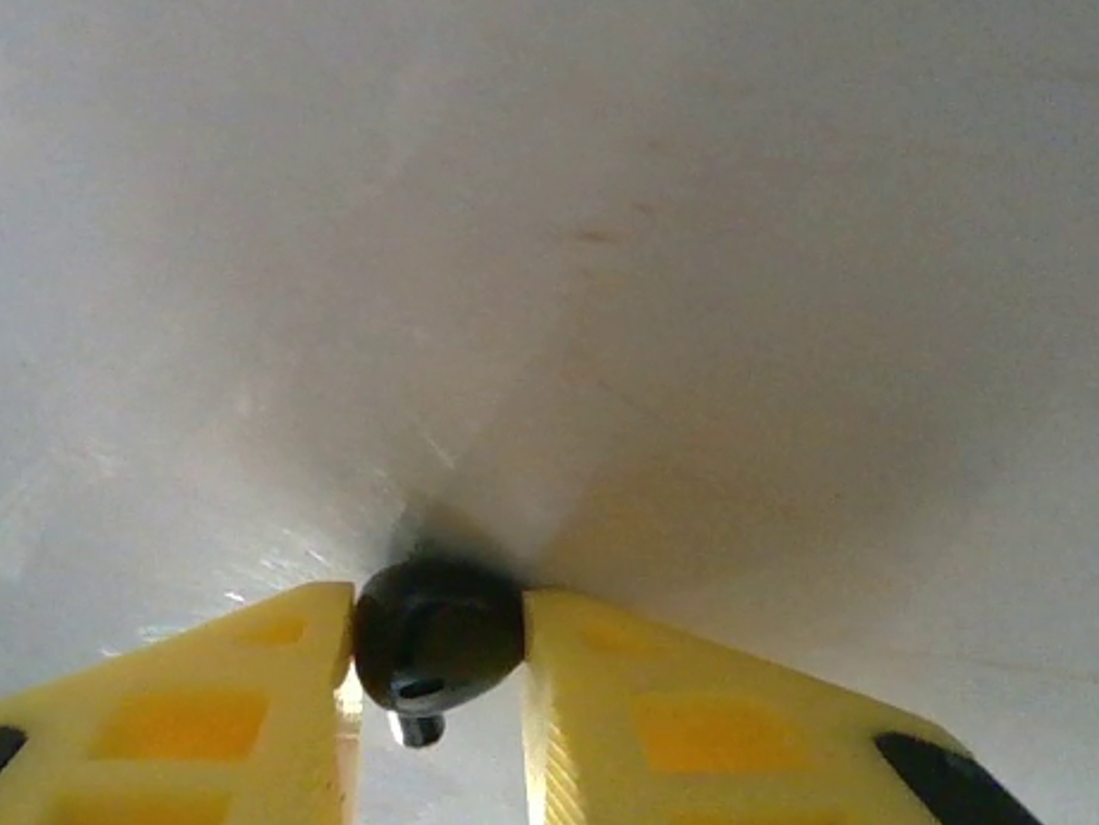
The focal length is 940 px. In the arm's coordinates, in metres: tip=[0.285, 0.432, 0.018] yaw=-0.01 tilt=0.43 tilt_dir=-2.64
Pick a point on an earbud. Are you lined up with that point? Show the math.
Earbud: pixel (435, 623)
Going straight down, the gripper lands at: (447, 628)
Error right in the image ≈ 0.001 m
Error up in the image ≈ 0.010 m
Image right, in the arm's axes = (cos(yaw), sin(yaw)) = (cos(-0.01), sin(-0.01)) = (1.000, -0.010)
Image up, in the arm's axes = (-sin(yaw), cos(yaw)) = (0.010, 1.000)
Move = error right × image right + error up × image up = 0.001 × (1.000, -0.010) + 0.010 × (0.010, 1.000) = (0.001, 0.010) m
New position = tip + move = (0.285, 0.432) + (0.001, 0.010) = (0.286, 0.442) m
Length of the move = √(0.001² + 0.010²) = 0.010 m
Lined up (within 0.02 m)? 0.010 < 0.02, so yes
